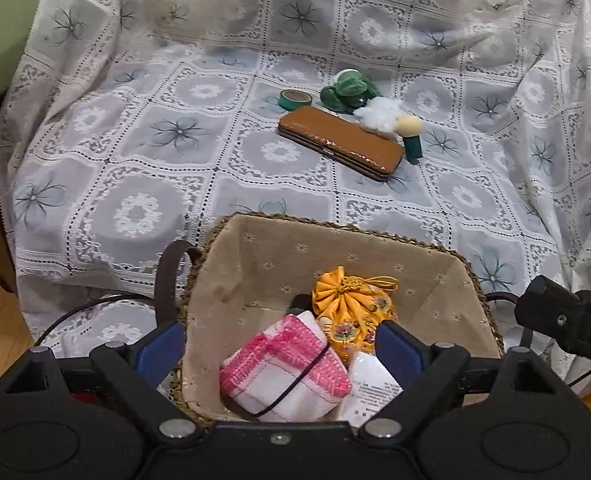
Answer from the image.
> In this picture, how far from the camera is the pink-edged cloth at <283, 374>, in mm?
217
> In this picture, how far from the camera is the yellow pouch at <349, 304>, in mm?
279
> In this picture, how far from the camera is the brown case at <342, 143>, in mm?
391
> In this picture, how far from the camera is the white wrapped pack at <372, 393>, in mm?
232
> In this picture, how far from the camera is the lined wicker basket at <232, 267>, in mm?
277
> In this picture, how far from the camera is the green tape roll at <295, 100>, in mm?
459
